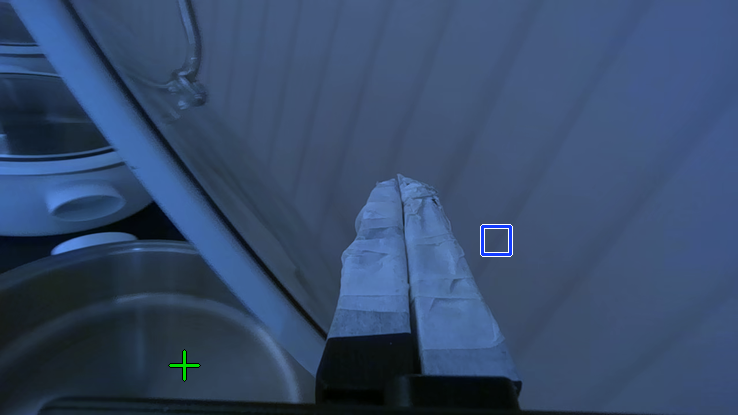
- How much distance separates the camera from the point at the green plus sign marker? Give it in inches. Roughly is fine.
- 16 inches
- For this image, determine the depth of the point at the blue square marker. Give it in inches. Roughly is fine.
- 14 inches
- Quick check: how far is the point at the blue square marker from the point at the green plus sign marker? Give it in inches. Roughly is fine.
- 14 inches
